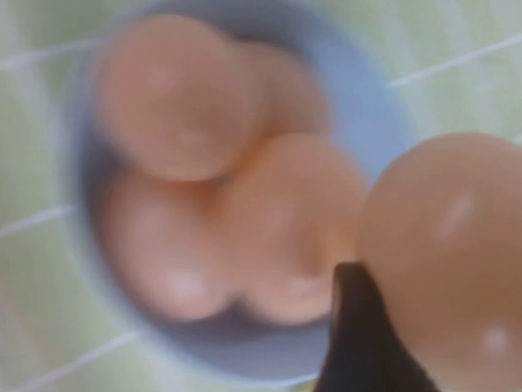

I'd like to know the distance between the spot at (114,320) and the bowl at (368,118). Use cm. 11.5
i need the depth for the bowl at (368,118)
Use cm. 20.6
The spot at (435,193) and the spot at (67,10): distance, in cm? 14.5
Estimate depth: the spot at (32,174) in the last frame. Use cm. 18.4
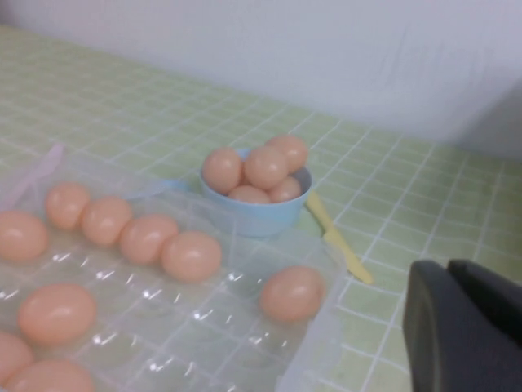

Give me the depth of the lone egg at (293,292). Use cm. 38.2
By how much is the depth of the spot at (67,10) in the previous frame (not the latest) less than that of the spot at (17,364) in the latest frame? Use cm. 12.7
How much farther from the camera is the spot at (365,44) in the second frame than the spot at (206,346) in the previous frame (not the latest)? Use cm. 56.4
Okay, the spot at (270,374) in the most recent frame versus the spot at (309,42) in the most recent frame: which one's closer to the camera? spot at (270,374) in the most recent frame
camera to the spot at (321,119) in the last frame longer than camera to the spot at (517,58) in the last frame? Yes.
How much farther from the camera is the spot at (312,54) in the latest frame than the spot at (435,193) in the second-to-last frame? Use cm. 67.7
